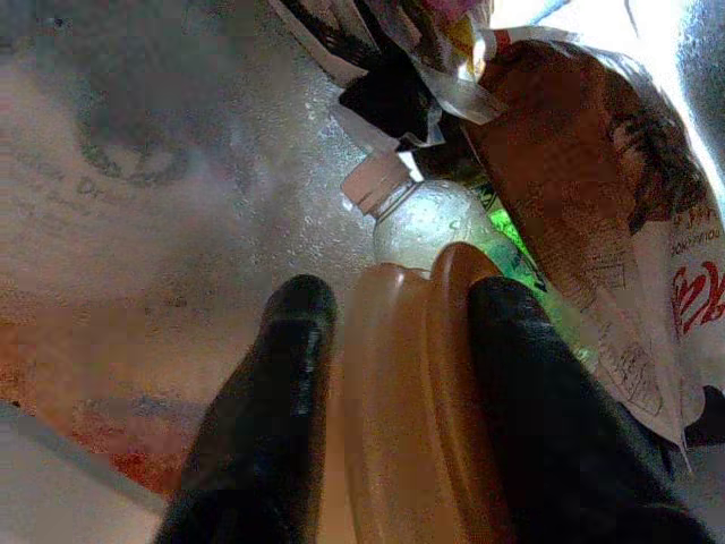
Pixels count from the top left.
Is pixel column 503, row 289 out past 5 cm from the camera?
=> Yes
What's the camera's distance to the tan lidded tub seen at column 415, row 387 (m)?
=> 0.083
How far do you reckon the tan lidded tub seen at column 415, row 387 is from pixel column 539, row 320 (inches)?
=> 1.0
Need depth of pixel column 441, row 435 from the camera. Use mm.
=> 75
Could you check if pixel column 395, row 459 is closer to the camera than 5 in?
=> Yes
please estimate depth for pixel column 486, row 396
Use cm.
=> 7.6
